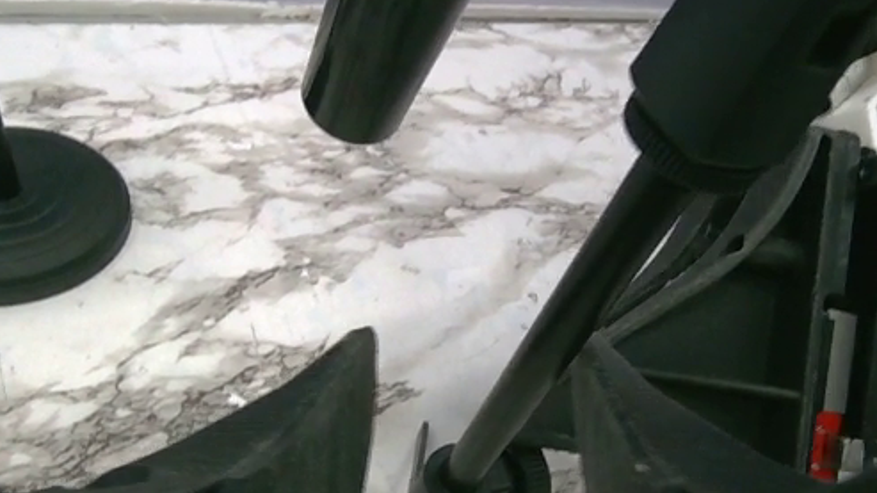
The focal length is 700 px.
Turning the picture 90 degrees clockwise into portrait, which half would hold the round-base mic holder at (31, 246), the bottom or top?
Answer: top
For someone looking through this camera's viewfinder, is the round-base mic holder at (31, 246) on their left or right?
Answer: left
